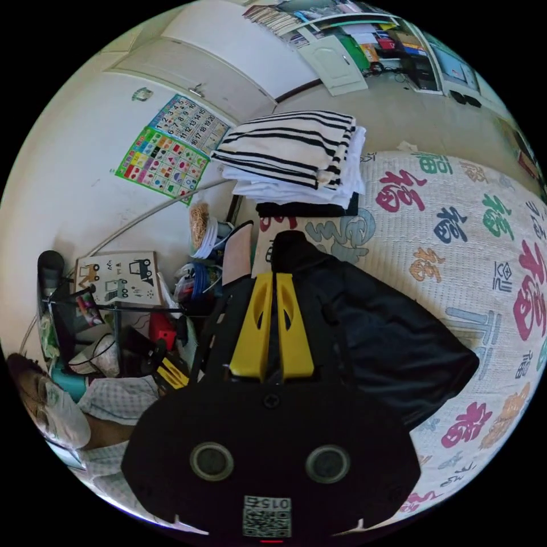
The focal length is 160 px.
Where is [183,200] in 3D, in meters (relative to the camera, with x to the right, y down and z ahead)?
(-0.686, -0.571, 1.015)

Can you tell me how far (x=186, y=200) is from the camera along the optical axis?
1.034 metres

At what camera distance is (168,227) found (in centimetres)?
98.5

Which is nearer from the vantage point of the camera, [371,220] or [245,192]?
[371,220]

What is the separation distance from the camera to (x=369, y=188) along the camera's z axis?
0.903ft

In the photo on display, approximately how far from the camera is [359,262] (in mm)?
279

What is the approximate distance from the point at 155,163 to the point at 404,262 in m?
1.440

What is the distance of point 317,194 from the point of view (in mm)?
258

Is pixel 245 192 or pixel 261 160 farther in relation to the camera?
pixel 245 192

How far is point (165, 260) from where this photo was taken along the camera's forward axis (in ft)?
3.337

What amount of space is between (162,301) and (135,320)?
0.377 meters

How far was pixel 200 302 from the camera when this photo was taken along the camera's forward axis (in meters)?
0.939

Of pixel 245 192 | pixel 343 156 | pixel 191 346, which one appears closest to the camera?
pixel 343 156

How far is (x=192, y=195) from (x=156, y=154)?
442 mm

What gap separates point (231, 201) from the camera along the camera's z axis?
1.291 metres

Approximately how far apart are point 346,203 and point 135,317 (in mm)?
1396

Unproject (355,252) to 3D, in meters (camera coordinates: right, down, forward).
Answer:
(0.159, -0.047, 0.288)

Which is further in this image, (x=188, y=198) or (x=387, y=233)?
(x=188, y=198)

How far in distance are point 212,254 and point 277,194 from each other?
33.05 inches

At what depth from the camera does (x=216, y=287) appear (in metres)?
1.003

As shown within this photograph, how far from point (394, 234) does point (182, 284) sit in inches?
39.89

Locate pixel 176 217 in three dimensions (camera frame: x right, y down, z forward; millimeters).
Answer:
(-721, -435, 1013)

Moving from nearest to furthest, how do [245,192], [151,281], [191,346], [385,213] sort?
[385,213] → [245,192] → [191,346] → [151,281]
